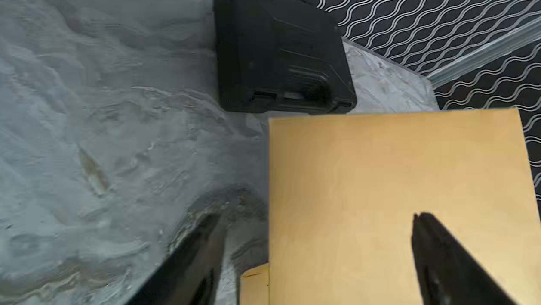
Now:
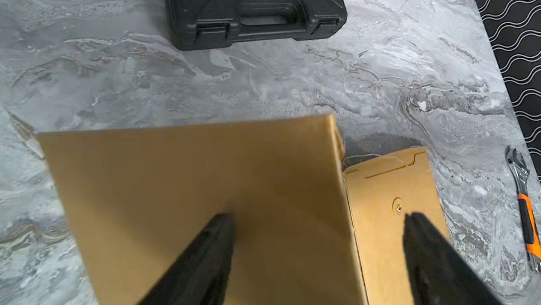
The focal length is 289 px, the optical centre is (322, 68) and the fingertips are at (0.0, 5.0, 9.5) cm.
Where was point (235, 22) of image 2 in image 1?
[280, 94]
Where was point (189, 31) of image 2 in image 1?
[247, 95]
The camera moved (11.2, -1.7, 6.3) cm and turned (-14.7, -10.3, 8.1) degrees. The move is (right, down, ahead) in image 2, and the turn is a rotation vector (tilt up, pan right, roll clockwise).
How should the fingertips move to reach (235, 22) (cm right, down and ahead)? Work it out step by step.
Same point in image 1: (280, 94)
Lens distortion: small
Without the rotation = (280, 94) rotated by (14.7, 10.3, -8.1) degrees = (331, 21)
Parallax in x = 331 - 235 = 96 px
Pixels from centre = 331 - 322 = 9 px
Depth = (focal length · move right - pixels from centre · move ahead) / parallax = (289 · 11.2 - 9 · 6.3) / 96 = (3236.8 - 56.7) / 96 = 3180.1 / 96 = 33.1 cm
Right of the camera ≈ -9.9 cm
Down from the camera ≈ -5.0 cm
Offset = (right, down, depth) - fingertips = (-9.9, -5.0, 33.1) - (0.0, 5.0, 9.5) = (-9.9, -10.0, 23.6) cm
Would closing now pinch that exact spot? no
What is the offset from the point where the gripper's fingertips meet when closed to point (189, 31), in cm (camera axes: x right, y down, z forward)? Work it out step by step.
Same point in image 1: (247, 95)
Lens distortion: small
Without the rotation = (247, 95) rotated by (14.7, 10.3, -8.1) degrees = (300, 27)
Parallax in x = 300 - 189 = 111 px
Pixels from centre = 300 - 322 = -22 px
Depth = (focal length · move right - pixels from centre · move ahead) / parallax = (289 · 11.2 - (-22) · 6.3) / 111 = (3236.8 - (-138.6)) / 111 = 3375.4 / 111 = 30.4 cm
Right of the camera ≈ -14.1 cm
Down from the camera ≈ -3.7 cm
Offset = (right, down, depth) - fingertips = (-14.1, -3.7, 30.4) - (0.0, 5.0, 9.5) = (-14.1, -8.7, 20.9) cm
Would closing now pinch that exact spot? no
